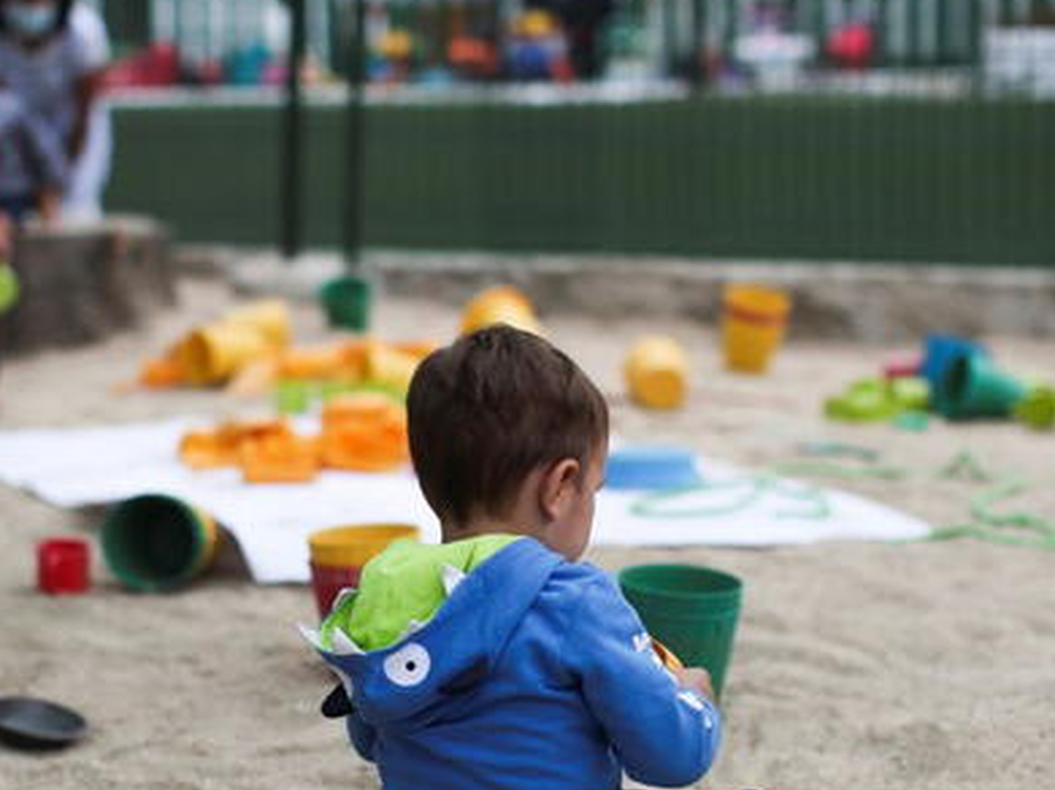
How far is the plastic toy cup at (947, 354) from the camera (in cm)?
605.1
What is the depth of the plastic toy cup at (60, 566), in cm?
397.3
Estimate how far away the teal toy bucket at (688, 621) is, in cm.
292.0
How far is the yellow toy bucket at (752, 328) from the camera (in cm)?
692.2
